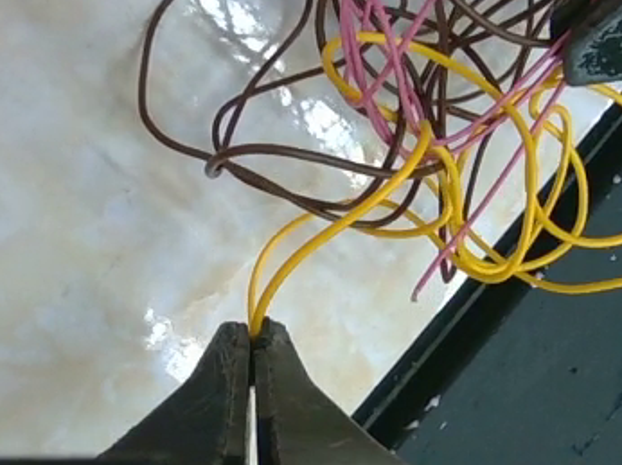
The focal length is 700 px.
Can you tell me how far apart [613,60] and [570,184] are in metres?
0.107

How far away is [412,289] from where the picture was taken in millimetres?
224

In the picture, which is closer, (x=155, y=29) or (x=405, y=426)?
(x=155, y=29)

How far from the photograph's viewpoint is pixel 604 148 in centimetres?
25.0

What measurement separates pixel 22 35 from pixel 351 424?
0.423 ft

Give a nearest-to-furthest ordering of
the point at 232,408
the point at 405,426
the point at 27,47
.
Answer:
1. the point at 232,408
2. the point at 27,47
3. the point at 405,426

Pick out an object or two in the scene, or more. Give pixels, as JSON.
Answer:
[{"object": "yellow wire", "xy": [457, 205]}]

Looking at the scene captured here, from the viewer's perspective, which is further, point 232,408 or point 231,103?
point 231,103

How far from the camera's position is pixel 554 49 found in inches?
5.82

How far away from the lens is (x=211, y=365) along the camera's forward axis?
114mm

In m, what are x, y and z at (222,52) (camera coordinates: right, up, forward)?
(-0.024, 0.048, 0.188)

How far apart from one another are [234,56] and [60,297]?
0.079m

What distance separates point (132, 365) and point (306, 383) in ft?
0.319

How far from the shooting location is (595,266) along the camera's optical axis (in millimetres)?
252

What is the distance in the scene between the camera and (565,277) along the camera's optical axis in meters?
0.248

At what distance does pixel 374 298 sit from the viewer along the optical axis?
0.219 meters

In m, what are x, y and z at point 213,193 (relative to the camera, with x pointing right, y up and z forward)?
(-0.027, 0.011, 0.192)

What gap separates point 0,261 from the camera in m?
0.171
